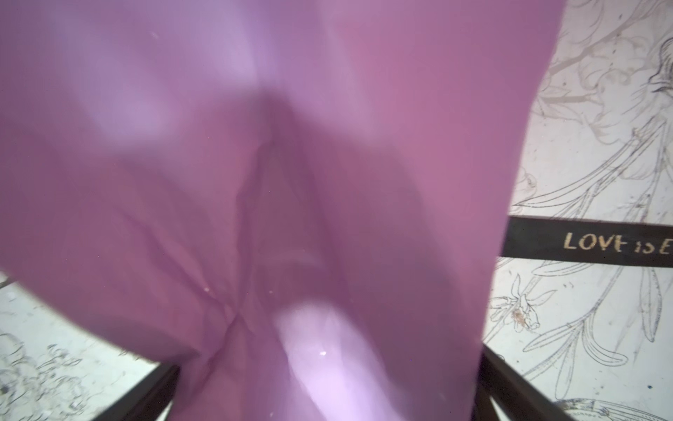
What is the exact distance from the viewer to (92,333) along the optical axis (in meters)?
0.17

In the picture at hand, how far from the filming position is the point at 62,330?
17.3cm

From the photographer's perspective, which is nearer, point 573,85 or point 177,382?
point 177,382

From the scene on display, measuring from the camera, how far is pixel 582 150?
14.2cm

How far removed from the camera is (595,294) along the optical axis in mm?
155

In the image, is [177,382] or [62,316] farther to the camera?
[62,316]

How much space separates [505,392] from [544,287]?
129 millimetres

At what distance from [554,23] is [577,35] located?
1.5 cm

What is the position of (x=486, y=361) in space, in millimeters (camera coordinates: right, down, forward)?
(48, 45, 73)

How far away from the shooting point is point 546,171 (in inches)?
5.70

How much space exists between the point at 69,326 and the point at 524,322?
0.32 m

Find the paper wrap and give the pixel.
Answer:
(291, 164)

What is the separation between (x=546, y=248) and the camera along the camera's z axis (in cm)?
15.2

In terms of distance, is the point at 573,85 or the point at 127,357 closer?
the point at 573,85

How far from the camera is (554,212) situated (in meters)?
0.15

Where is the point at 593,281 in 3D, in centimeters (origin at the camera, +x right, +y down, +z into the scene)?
(17.2, 4.7, 15.4)

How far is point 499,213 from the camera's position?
15.0 centimetres
